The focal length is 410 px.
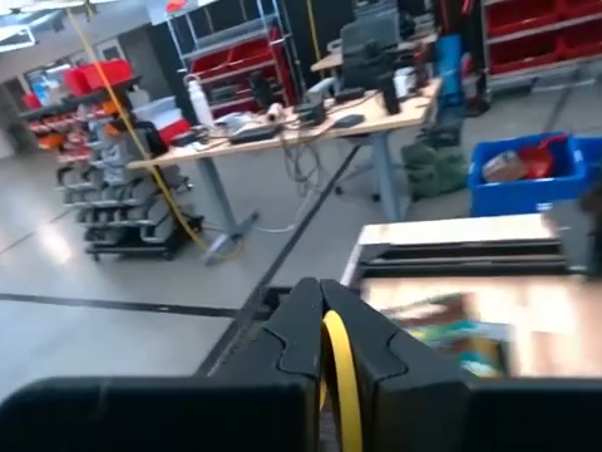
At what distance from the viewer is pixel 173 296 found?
248.0 cm

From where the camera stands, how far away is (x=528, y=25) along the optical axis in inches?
144.50

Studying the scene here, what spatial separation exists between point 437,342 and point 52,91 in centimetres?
290.0

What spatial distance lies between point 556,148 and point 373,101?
3.108 ft

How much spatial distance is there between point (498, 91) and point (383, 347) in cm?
471.3

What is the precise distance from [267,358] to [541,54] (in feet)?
15.116

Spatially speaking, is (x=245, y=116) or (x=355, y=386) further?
(x=245, y=116)

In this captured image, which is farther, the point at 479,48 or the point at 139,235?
the point at 479,48

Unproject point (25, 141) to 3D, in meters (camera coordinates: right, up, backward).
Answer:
(-3.945, 1.211, -5.603)

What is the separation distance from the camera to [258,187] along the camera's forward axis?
373.0cm

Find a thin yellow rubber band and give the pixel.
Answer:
(340, 371)

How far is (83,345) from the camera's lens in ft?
7.427

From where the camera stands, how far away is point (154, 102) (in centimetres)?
263.5

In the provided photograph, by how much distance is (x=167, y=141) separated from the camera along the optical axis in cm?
253.0

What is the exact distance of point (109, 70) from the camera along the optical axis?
248.4 cm

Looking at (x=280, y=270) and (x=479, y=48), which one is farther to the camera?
(x=479, y=48)

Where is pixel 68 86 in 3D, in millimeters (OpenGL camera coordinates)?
(-1452, 871, -2456)

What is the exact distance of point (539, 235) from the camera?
2.236 feet
